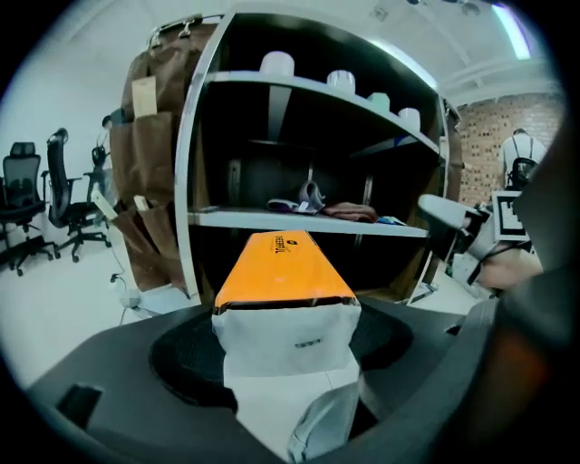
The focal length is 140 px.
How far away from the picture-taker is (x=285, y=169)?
2.060 ft

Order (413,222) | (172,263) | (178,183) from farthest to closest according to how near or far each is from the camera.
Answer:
(413,222)
(172,263)
(178,183)

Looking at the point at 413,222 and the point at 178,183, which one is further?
the point at 413,222

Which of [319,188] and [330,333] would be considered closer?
[330,333]

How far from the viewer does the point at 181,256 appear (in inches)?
9.16

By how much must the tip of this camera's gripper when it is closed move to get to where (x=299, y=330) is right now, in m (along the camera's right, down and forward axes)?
(-0.003, -0.009, -0.058)

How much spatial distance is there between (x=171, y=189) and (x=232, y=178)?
0.380m

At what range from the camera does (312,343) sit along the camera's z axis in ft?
0.174

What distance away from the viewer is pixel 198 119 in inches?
7.69

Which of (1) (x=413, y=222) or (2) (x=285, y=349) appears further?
(1) (x=413, y=222)

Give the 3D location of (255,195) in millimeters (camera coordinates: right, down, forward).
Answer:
(-159, -166, 646)

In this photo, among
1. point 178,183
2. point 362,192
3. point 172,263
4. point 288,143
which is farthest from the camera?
point 362,192

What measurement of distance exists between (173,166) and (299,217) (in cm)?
30.4

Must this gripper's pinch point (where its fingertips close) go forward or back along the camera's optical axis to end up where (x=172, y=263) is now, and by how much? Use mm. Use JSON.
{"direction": "forward", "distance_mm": 212}

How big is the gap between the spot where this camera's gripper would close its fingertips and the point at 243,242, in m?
0.589

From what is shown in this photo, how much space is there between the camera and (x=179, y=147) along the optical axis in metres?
0.182

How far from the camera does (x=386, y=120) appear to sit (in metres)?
0.254

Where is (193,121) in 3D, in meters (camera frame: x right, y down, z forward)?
(-0.167, -0.191, 0.176)

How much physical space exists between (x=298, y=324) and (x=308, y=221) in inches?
9.50

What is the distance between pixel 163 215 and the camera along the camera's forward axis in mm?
248

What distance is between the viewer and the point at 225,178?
0.592m

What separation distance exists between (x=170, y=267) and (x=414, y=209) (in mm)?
893

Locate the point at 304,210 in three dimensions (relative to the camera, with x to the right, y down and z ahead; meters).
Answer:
(0.041, -0.048, 0.346)

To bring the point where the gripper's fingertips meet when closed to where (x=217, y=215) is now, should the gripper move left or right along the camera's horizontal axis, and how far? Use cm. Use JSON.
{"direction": "left", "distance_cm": 14.7}

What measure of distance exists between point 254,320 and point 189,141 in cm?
28.2

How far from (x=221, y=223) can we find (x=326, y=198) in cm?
58.0

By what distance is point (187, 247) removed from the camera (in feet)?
0.762
